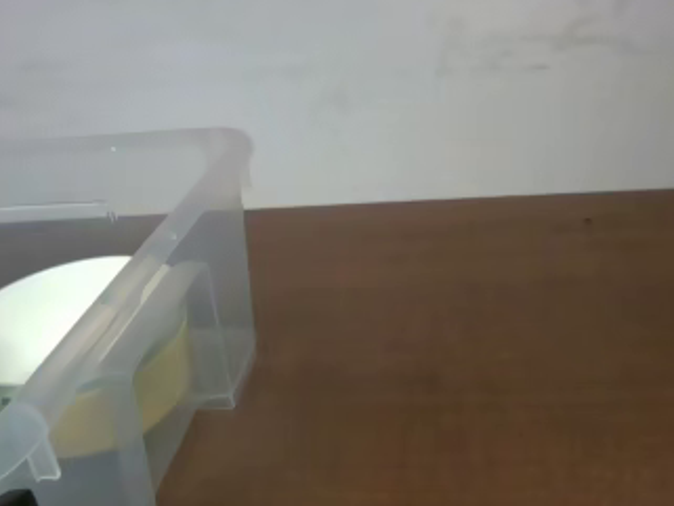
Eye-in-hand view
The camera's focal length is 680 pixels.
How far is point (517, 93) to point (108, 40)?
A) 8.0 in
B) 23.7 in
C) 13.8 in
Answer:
C
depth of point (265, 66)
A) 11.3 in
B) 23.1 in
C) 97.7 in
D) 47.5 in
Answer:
B
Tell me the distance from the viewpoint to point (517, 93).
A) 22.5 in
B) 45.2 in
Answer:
A
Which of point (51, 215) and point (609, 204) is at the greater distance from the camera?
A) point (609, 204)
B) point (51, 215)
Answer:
A
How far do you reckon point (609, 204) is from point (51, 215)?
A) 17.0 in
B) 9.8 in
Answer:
A
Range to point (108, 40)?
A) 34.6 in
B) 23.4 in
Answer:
B
